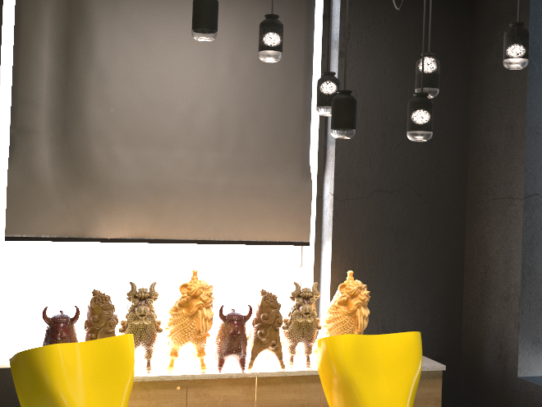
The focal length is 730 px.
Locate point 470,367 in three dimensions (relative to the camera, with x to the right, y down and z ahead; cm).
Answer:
(150, 123, 553)

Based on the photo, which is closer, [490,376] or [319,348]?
[319,348]

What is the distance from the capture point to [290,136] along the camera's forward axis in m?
5.42

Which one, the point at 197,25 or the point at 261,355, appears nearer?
the point at 197,25

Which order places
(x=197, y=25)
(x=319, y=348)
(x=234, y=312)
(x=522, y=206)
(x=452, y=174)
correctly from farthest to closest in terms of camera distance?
(x=452, y=174), (x=522, y=206), (x=234, y=312), (x=319, y=348), (x=197, y=25)

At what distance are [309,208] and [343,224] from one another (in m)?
0.31

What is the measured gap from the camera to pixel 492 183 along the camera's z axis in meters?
5.33

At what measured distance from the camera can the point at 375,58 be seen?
5379 millimetres

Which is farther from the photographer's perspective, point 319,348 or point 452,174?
point 452,174

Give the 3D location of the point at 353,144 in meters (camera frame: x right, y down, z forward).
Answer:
(0.60, -0.43, 5.34)

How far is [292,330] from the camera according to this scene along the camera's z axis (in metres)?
4.82

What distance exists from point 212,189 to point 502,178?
2077mm

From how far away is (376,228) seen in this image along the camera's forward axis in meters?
5.41

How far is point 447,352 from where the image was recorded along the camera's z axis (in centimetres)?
561

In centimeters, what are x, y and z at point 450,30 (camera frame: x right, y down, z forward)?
(137, -133, 556)

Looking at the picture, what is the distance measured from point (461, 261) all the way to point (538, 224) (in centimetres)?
77

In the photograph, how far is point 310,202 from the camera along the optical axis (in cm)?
547

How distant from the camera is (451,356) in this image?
18.4 feet

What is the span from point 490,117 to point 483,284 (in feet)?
4.05

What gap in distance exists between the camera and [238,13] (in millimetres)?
5277

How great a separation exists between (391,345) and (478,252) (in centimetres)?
151

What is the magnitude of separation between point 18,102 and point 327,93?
222 centimetres

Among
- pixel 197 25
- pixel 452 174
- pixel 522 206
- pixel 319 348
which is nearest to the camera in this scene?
pixel 197 25
